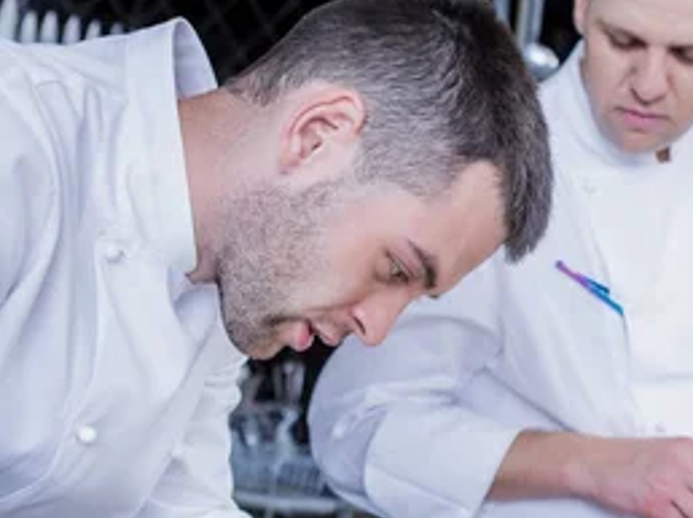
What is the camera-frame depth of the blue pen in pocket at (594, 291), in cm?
204.7
